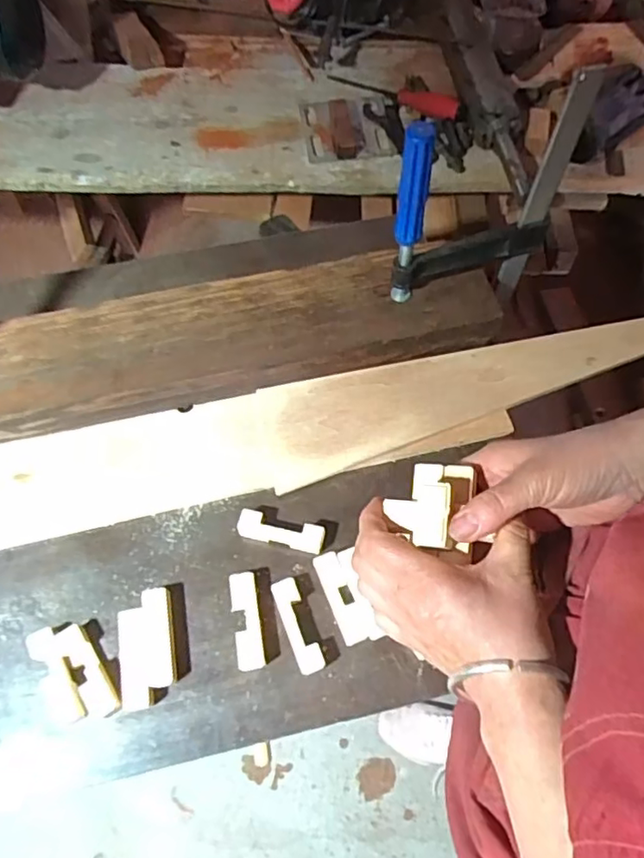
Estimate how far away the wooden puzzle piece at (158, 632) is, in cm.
50.8
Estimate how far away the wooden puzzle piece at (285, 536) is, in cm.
54.8
